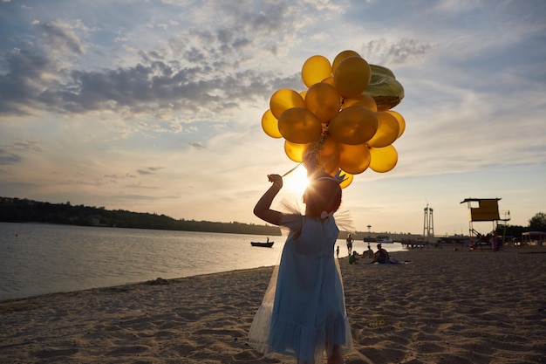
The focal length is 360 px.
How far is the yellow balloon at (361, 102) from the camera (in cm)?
344.3
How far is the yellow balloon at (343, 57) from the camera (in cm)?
384.6
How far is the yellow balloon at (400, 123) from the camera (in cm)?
393.4
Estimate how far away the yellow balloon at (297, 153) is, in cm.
395.0
